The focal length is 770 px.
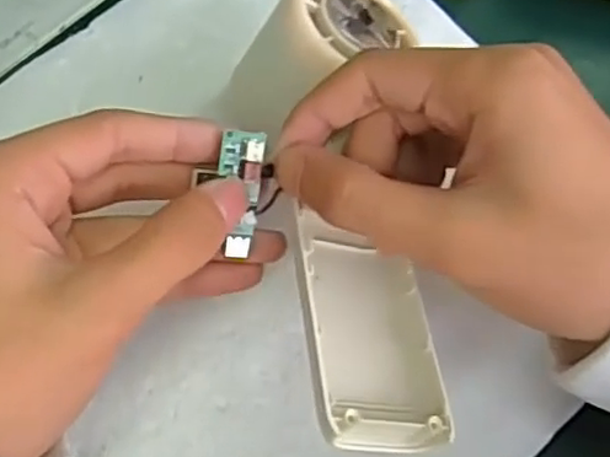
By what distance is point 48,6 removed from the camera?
1.109ft

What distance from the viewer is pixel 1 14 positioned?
1.098ft

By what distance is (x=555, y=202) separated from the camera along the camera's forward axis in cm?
21.7

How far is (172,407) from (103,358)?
9.4 centimetres

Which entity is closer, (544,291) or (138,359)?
(544,291)

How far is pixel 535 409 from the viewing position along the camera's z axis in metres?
0.310

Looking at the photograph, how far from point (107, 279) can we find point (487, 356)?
0.164m

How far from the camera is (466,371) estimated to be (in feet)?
1.007

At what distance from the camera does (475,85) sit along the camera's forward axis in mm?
219

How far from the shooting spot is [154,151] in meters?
0.237

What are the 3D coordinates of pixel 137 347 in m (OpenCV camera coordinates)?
(-0.065, 0.045, 0.297)

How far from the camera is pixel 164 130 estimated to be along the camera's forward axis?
0.236 metres

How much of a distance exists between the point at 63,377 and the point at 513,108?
14.0 cm

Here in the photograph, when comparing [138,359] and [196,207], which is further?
[138,359]

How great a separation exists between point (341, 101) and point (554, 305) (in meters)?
0.085

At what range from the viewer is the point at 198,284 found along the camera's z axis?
0.253 meters

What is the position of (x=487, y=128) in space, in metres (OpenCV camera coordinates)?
(0.051, -0.029, 0.220)

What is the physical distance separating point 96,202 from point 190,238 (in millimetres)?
40

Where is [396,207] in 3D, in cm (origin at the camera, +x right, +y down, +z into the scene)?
(2.6, -0.7, 22.2)

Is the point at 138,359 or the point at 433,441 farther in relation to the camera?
the point at 138,359

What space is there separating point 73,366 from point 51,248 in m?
0.034
